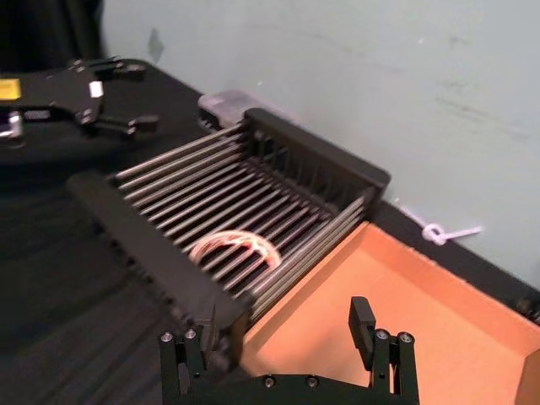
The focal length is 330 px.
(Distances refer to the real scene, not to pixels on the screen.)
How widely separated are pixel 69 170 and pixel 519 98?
0.54 metres

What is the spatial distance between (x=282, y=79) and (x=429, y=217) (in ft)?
1.00

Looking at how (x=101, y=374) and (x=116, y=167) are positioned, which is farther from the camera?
(x=116, y=167)

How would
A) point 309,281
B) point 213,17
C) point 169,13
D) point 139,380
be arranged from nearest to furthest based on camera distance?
point 139,380 < point 309,281 < point 213,17 < point 169,13

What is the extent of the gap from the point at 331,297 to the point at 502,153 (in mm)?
238

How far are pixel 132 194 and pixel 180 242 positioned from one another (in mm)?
75

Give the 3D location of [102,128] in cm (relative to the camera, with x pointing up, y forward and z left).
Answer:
(8.0, 33.3, 17.1)

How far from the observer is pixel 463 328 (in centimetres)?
33.2

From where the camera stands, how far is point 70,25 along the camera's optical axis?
0.85 metres

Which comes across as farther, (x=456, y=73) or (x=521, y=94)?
(x=456, y=73)

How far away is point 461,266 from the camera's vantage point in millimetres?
397

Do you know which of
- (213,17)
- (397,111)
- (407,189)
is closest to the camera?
(397,111)

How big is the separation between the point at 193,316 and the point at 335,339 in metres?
0.15

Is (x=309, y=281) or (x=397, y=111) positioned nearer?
(x=309, y=281)

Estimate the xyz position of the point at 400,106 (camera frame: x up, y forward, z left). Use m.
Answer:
(0.125, 0.409, -0.158)

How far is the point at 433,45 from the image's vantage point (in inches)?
13.95

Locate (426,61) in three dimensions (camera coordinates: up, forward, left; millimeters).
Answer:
(162, 365, -171)

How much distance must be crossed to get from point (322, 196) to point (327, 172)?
0.04 metres

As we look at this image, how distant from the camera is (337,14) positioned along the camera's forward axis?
41.8cm

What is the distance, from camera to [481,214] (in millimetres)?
392

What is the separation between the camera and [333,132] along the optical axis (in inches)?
19.67

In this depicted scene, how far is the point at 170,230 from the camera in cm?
37.2

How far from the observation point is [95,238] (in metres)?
0.37
